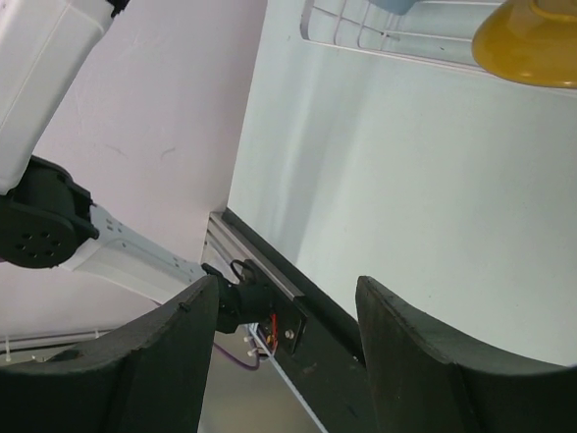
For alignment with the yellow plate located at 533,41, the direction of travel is right.
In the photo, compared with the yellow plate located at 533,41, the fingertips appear lower.
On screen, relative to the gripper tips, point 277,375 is lower.
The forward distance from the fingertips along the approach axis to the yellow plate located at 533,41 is 0.116 metres.
